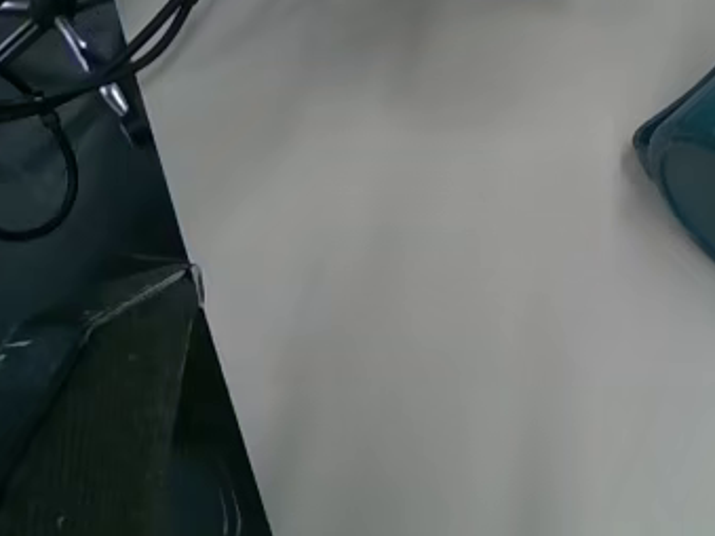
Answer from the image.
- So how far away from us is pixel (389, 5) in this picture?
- Estimated at 0.38 metres.
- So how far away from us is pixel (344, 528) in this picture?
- Estimated at 0.27 metres.
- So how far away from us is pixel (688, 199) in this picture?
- Estimated at 0.26 metres.
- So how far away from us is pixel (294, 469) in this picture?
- Estimated at 0.29 metres.
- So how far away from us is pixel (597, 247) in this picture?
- Estimated at 0.30 metres.
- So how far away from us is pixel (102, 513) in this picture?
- Estimated at 0.08 metres.
